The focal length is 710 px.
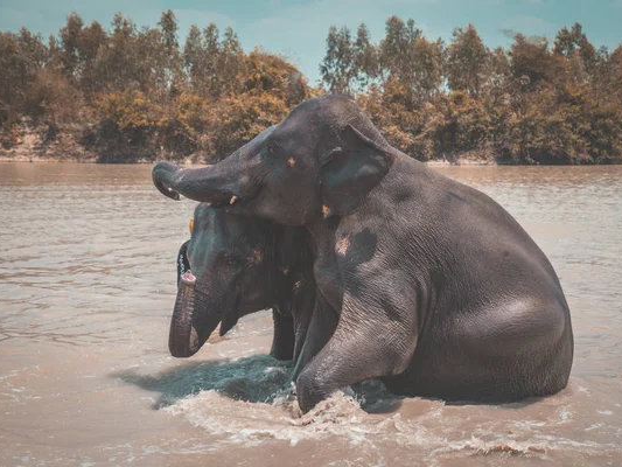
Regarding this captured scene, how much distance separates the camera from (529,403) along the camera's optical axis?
13.9ft

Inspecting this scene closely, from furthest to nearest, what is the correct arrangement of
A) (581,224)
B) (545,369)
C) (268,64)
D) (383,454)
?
(268,64) > (581,224) > (545,369) > (383,454)

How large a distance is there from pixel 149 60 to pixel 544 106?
38.2 metres

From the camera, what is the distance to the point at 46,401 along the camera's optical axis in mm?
4486

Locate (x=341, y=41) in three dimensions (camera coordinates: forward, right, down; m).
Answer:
(74.20, 3.20, -20.22)

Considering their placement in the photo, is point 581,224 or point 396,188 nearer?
point 396,188

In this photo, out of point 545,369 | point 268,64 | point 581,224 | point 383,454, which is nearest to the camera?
point 383,454

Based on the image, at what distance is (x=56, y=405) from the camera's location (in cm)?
440

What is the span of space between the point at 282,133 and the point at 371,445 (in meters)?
1.85

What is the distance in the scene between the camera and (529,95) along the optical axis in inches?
2111

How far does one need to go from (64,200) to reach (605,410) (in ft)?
54.9

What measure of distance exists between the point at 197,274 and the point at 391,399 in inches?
57.5

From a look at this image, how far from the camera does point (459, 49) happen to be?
60.0 m

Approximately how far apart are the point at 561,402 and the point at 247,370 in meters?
2.25

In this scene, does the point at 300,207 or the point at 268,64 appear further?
the point at 268,64

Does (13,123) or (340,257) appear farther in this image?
(13,123)

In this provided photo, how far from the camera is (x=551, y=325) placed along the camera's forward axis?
4.08m

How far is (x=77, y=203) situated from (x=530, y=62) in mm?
46712

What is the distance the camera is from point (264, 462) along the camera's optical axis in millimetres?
3491

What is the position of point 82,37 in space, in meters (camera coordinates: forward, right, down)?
(76.74, -24.73, -21.14)

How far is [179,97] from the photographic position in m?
59.7

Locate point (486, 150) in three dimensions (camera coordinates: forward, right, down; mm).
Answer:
(49399, 12320, -5872)

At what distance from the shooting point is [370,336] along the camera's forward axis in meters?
3.87
